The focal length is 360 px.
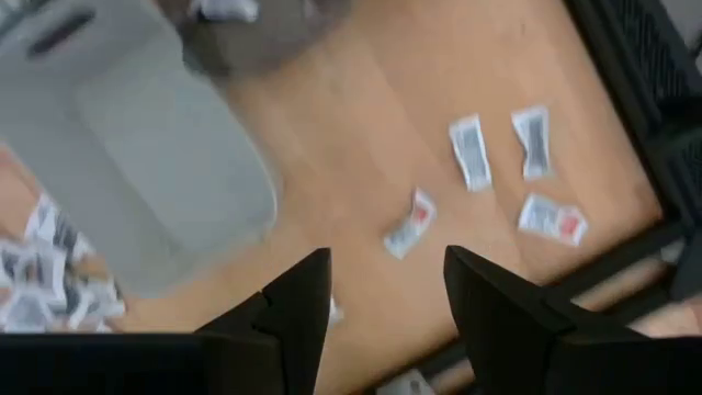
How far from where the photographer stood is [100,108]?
1.039ft

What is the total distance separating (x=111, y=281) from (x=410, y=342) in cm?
30.3

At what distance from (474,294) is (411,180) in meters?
0.247

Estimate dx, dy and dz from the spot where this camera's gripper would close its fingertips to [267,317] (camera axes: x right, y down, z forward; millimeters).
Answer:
(-25, 2, -47)

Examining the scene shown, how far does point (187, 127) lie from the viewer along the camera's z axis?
319 mm

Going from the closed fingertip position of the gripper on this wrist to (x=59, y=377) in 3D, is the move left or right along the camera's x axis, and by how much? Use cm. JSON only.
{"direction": "left", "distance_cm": 4.0}

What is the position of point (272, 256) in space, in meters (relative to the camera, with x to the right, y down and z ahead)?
(-0.076, 0.055, 0.341)

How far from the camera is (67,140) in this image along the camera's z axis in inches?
11.45

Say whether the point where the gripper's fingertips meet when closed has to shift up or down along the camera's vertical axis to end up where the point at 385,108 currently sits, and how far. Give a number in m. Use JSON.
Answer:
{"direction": "up", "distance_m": 0.099}

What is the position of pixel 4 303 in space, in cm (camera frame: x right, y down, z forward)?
(-34.1, 10.3, 34.7)

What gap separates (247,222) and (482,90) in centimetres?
24.5

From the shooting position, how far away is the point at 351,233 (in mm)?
336

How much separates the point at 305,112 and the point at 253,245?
13.4 centimetres

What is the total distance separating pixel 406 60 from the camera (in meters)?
0.308

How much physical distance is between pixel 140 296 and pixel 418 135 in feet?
0.853

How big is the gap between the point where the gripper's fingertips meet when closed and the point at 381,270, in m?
0.240

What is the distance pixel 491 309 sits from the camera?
7.6 cm

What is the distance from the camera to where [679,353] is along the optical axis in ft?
0.122

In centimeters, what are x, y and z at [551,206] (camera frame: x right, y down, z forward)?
(18.5, 0.7, 32.7)

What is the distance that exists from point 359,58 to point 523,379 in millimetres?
289

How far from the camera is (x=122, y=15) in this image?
262 millimetres

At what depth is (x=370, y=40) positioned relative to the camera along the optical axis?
1.001 feet
